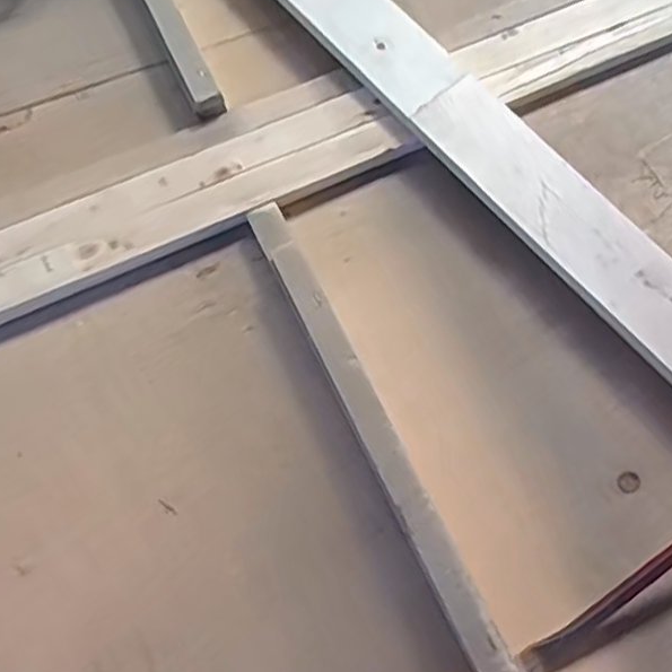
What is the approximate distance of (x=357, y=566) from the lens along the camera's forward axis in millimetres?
533

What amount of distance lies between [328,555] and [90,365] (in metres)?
0.23

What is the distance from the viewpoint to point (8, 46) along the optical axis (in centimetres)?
71.8

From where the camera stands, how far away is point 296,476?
0.56 metres

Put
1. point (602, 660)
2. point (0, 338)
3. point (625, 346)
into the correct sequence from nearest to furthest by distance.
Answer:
point (602, 660)
point (625, 346)
point (0, 338)

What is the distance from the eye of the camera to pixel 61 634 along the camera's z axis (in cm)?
54.0

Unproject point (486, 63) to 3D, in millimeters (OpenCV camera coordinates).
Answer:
(137, -246, 665)

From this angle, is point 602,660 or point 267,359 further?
point 267,359

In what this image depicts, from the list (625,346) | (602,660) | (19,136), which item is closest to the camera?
(602,660)

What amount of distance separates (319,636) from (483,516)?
13.9 cm

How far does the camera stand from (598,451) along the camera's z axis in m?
0.55

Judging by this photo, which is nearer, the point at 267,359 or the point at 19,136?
the point at 267,359

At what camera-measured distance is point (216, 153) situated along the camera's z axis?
2.117 ft

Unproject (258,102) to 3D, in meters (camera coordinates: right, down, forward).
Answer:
(-0.064, -0.202, 0.662)

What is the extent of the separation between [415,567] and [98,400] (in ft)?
0.87

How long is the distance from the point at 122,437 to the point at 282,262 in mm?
173

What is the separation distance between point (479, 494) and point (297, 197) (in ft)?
0.93

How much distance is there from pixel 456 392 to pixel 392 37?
313mm

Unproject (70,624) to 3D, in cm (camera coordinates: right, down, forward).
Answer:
(-17.3, 19.1, 54.2)

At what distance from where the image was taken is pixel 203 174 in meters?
0.64

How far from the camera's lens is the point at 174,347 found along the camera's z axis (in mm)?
600

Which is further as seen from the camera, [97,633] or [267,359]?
[267,359]

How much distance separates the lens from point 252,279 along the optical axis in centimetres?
61.9
